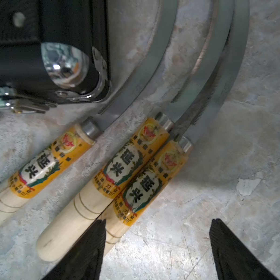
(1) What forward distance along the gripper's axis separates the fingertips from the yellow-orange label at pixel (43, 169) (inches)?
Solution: around 1.3 in
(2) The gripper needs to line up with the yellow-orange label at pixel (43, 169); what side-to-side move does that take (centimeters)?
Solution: left 8.5 cm
